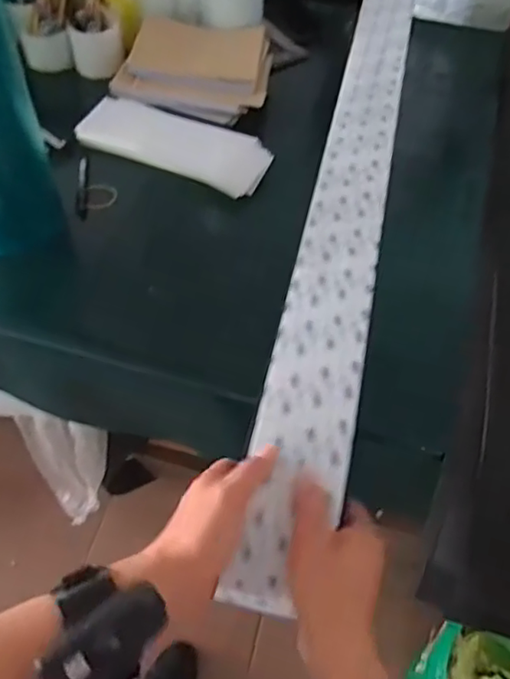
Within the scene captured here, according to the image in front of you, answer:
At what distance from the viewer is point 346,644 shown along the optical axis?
0.418 metres

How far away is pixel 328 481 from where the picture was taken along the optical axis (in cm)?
47.0

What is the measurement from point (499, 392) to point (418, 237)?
0.649m

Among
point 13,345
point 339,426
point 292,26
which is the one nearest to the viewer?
point 339,426

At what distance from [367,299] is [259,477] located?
8.10 inches

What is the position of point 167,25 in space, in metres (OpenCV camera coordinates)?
(-0.146, -0.524, 0.967)

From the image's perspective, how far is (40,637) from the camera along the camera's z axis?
367 millimetres

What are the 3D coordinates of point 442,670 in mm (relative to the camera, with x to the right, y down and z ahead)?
(284, 500, 929)

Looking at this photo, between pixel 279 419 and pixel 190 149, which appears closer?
pixel 279 419

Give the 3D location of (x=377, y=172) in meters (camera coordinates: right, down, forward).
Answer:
(0.139, -0.191, 0.669)

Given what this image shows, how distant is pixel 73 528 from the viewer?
4.093 feet

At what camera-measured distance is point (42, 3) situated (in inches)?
38.81

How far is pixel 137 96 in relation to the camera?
3.107 ft

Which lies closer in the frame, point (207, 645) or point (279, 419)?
point (279, 419)

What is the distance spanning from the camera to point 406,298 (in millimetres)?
1242

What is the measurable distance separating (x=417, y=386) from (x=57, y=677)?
0.967m

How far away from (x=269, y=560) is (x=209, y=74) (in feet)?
2.609

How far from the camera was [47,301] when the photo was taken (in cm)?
77.5

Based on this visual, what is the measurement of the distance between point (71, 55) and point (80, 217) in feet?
1.148

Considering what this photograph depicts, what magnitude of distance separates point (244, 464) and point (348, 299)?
197mm

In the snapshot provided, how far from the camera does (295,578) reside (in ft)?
1.436

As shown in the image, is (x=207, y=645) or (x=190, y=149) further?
(x=207, y=645)

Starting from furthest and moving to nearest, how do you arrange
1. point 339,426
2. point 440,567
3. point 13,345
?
point 13,345 → point 440,567 → point 339,426
